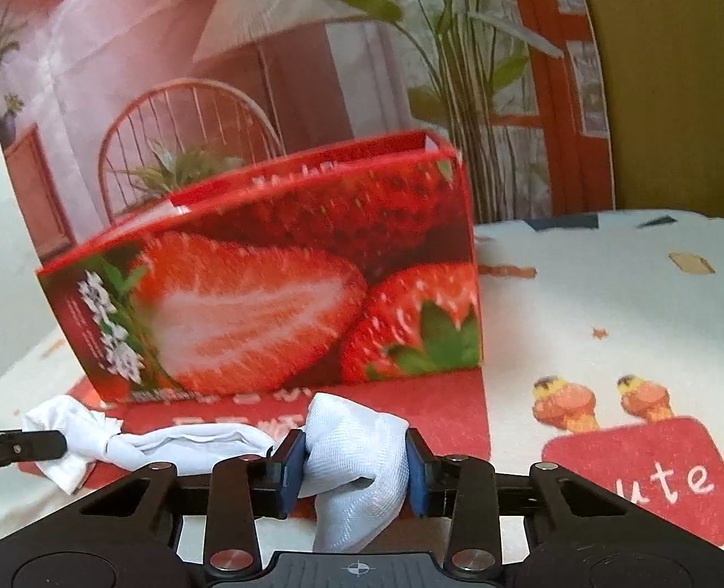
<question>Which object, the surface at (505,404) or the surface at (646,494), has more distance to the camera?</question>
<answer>surface at (505,404)</answer>
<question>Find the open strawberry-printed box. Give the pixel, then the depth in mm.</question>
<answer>(285,294), 241 mm</answer>
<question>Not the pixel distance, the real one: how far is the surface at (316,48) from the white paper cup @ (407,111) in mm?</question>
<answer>not in the image</answer>
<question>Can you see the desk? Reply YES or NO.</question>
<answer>YES</answer>
